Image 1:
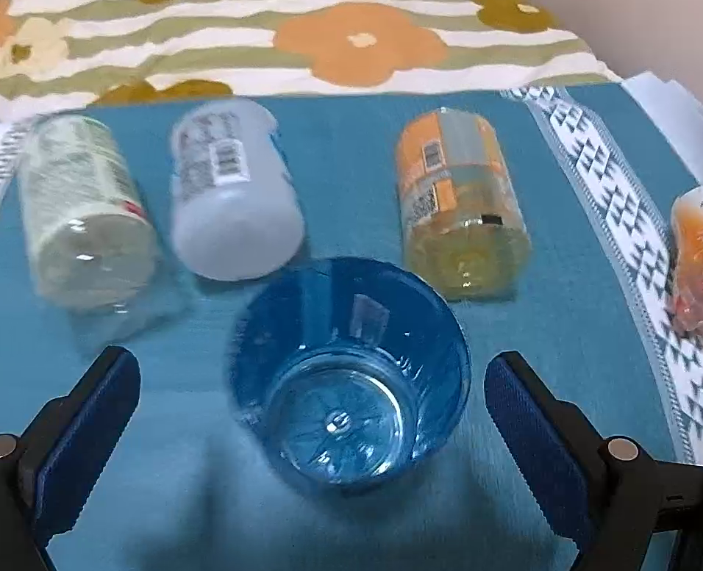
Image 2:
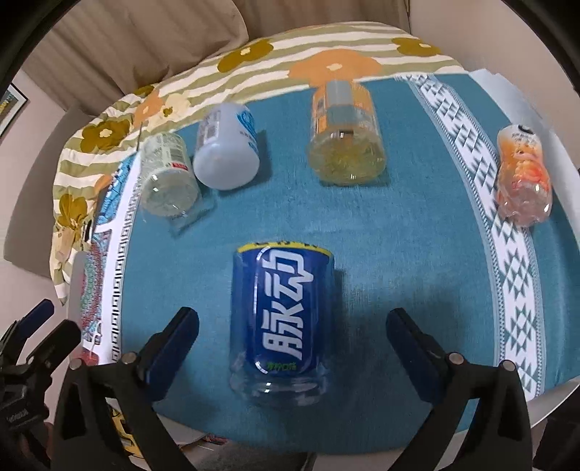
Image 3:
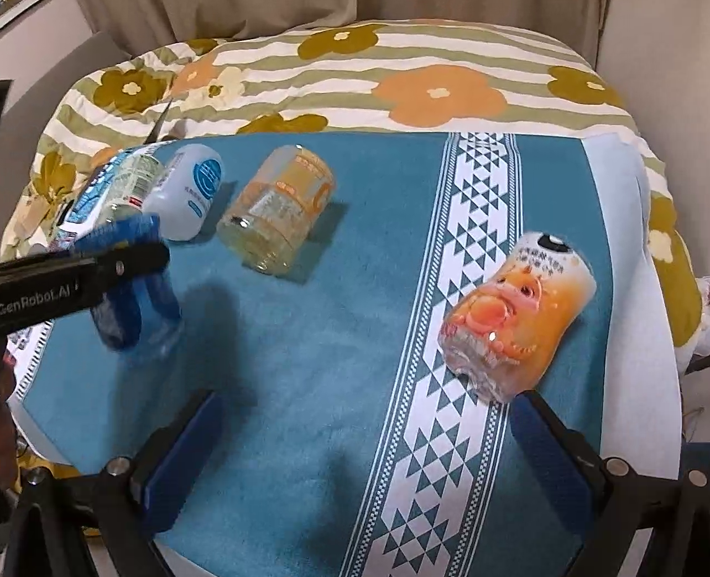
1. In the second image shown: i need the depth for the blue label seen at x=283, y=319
4.0 inches
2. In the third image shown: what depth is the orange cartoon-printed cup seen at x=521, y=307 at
5.7 inches
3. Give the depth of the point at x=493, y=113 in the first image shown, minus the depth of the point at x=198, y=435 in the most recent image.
9.0 inches
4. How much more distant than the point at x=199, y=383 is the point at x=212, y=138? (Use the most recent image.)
6.4 inches
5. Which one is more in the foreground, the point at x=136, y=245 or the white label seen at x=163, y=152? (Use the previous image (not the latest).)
the white label seen at x=163, y=152
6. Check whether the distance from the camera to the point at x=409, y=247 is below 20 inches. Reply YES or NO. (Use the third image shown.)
YES
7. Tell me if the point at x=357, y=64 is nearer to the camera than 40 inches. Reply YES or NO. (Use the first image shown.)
YES
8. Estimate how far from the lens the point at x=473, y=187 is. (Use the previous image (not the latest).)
5.8 inches
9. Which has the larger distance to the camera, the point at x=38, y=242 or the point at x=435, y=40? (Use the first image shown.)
the point at x=435, y=40
